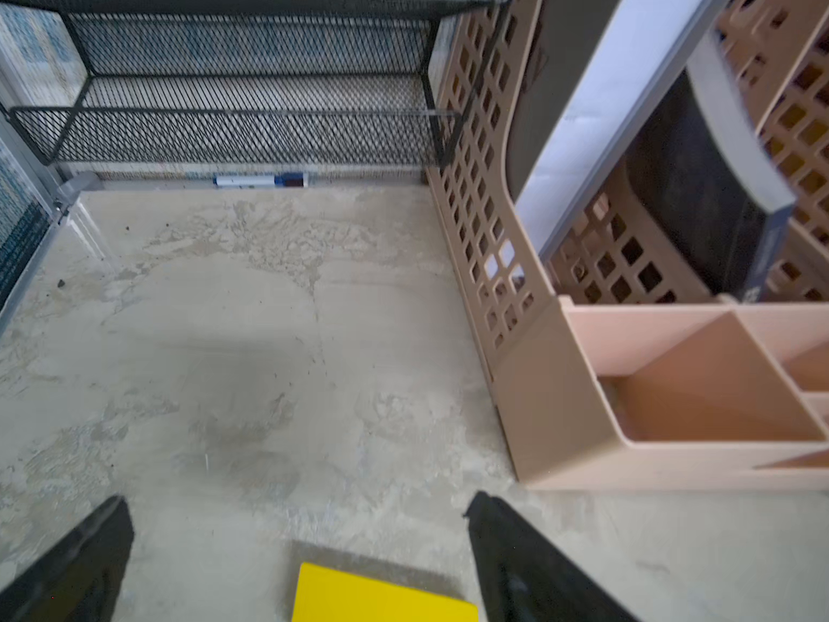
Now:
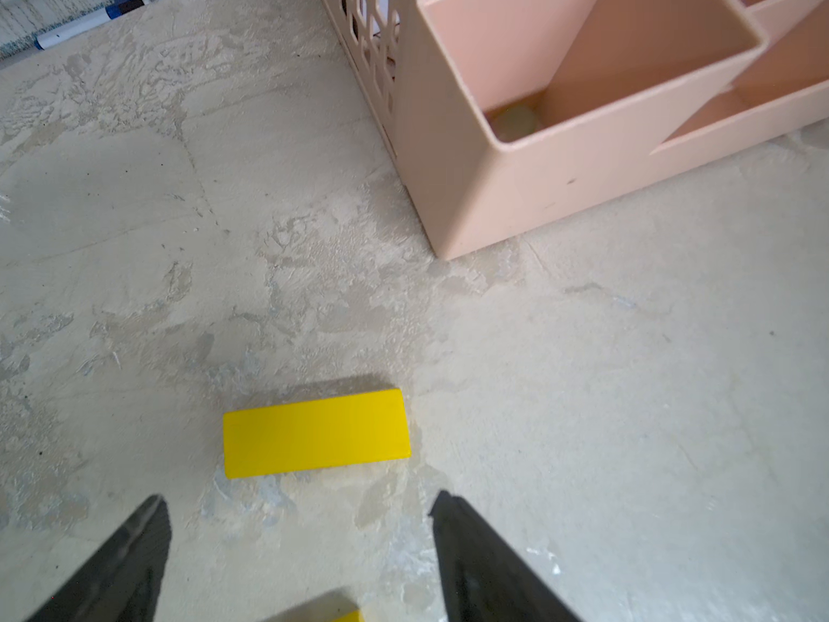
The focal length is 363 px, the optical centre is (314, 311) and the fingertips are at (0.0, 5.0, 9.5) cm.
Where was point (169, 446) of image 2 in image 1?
[233, 573]
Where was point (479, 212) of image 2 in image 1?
[578, 471]
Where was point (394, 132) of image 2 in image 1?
[496, 363]
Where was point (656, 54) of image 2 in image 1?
[734, 402]
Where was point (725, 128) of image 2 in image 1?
[790, 476]
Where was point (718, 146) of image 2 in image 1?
[779, 483]
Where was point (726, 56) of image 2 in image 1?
[800, 439]
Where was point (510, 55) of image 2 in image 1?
[610, 350]
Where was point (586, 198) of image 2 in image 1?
[663, 485]
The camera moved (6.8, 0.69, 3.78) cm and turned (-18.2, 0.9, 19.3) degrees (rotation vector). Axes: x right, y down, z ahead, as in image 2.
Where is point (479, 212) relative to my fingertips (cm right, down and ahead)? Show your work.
In image 1: (578, 471)
Lens distortion: small
Corrected for the turn = (578, 471) rotated by (18.2, -0.9, -19.3) degrees = (575, 260)
Shift in x = 575 - 479 = 96 px
Pixels from centre = 575 - 314 = 261 px
Depth = (focal length * move right - pixels from centre * move ahead) / shift = (363 * 6.8 - 261 * 3.78) / 96 = (2468.4 - 986.58) / 96 = 1481.82 / 96 = 15.4 cm
Right of the camera ≈ 7.1 cm
Down from the camera ≈ -3.9 cm
From the fingertips = (right, down, depth) - fingertips = (7.1, -3.9, 15.4) - (0.0, 5.0, 9.5) = (7.1, -8.9, 5.9) cm
Between the fingers? no
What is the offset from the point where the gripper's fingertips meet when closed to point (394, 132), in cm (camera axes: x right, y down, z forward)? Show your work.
In image 1: (496, 363)
Lens distortion: small
Corrected for the turn = (496, 363) rotated by (18.2, -0.9, -19.3) degrees = (482, 185)
Shift in x = 482 - 394 = 88 px
Pixels from centre = 482 - 314 = 168 px
Depth = (focal length * move right - pixels from centre * move ahead) / shift = (363 * 6.8 - 168 * 3.78) / 88 = (2468.4 - 635.04) / 88 = 1833.36 / 88 = 20.8 cm
Right of the camera ≈ 4.6 cm
Down from the camera ≈ -9.6 cm
From the fingertips = (right, down, depth) - fingertips = (4.6, -9.6, 20.8) - (0.0, 5.0, 9.5) = (4.6, -14.6, 11.3) cm
Between the fingers? no
